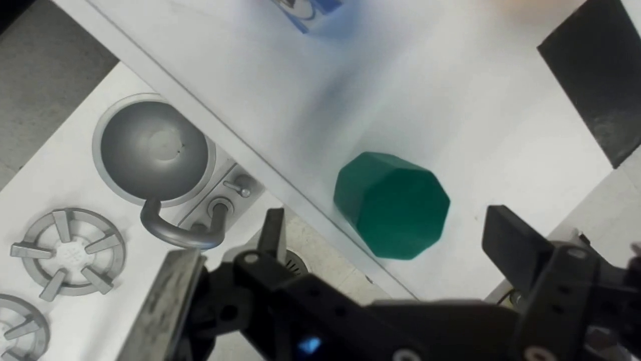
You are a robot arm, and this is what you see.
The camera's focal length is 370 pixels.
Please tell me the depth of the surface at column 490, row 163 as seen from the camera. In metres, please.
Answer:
About 0.191 m.
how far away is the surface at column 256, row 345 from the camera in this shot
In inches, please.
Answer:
About 4.3 in.
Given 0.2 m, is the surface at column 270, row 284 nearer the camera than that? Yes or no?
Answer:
Yes.
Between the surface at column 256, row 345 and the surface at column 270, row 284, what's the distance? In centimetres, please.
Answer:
About 2.5 cm.
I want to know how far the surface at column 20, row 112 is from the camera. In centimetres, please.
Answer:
About 86.3 cm.
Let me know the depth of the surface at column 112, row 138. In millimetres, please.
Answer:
About 510 mm.
